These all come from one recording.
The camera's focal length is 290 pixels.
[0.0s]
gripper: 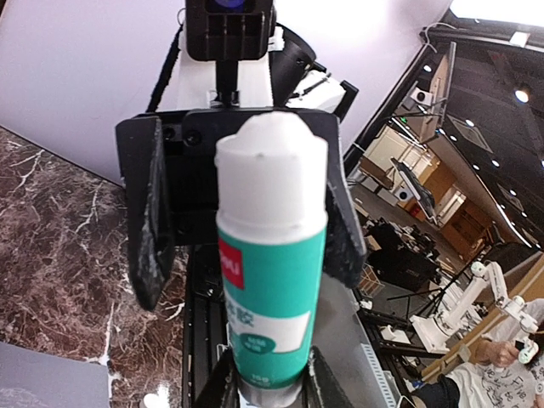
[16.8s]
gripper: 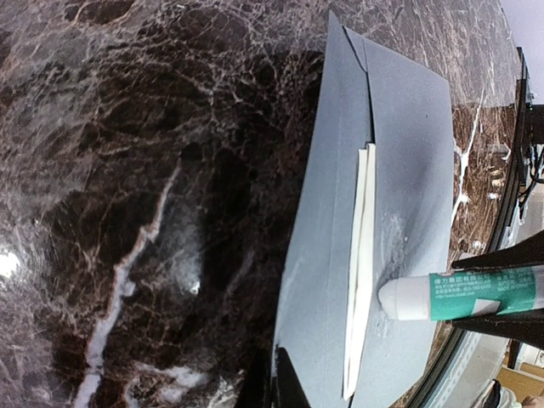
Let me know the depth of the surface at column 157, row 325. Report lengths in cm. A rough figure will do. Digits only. 8
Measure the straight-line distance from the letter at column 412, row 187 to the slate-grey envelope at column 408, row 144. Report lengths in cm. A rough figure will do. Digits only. 2
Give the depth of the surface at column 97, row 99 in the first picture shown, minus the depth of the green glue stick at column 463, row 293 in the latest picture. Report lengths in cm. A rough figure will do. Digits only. 48
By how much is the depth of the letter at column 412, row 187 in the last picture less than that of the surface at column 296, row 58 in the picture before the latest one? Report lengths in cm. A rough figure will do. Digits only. 7
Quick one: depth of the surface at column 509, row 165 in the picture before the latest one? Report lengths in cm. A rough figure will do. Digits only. 360
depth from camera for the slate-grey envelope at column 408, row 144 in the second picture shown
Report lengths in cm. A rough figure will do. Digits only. 13
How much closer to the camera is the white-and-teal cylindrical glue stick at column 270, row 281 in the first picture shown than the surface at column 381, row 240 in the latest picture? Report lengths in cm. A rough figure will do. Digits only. 7
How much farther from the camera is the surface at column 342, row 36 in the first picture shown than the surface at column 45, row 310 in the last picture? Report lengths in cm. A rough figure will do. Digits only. 53
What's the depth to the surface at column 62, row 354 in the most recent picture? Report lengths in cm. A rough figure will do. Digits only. 6
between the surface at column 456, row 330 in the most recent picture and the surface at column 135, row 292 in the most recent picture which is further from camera surface at column 456, row 330 in the most recent picture
